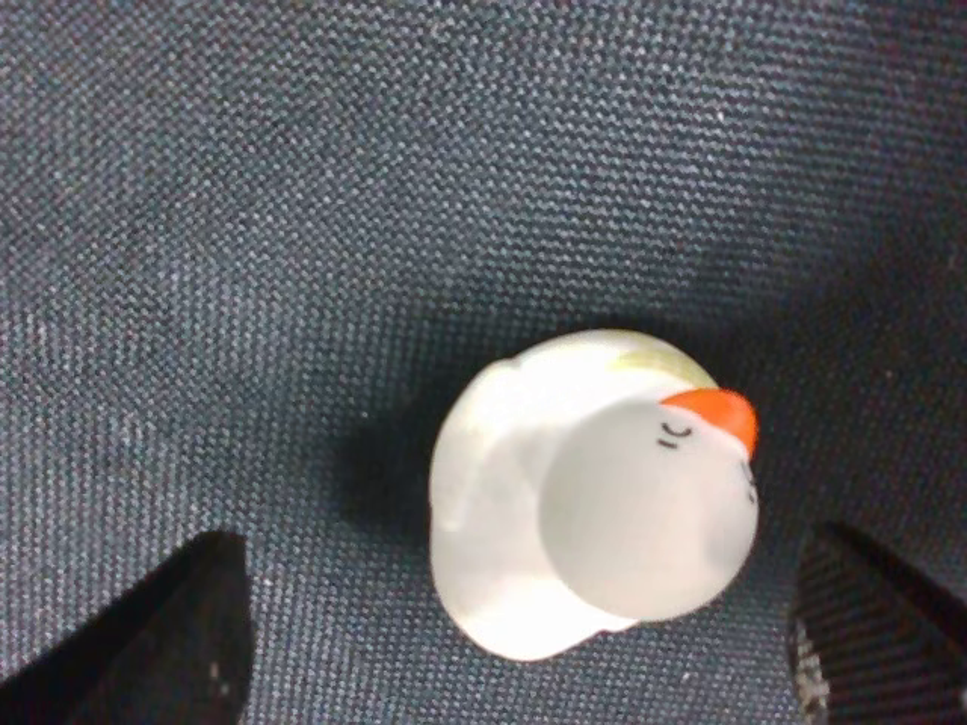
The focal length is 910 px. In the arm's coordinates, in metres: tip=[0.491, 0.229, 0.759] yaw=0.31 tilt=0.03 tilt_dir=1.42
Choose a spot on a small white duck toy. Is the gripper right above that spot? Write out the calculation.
Small white duck toy: at (590, 506)
Going straight down, the gripper lands at: (517, 587)
Error right in the picture: about 0.009 m
Error up in the picture: about 0.016 m
Picture right, in the arm's axes = (cos(yaw), sin(yaw)) = (cos(0.31), sin(0.31)) = (0.952, 0.305)
Picture up, in the arm's axes = (-sin(yaw), cos(yaw)) = (-0.305, 0.952)
Move = error right * picture right + error up * picture up = 0.009 * (0.952, 0.305) + 0.016 * (-0.305, 0.952) = (0.004, 0.018) m
Target = tip + move = (0.491, 0.229) + (0.004, 0.018) = (0.495, 0.247) m
Distance to move = sqrt(0.004^2 + 0.018^2) = 0.018 m
Lined up (within 0.02 m)? 0.018 < 0.02, so yes
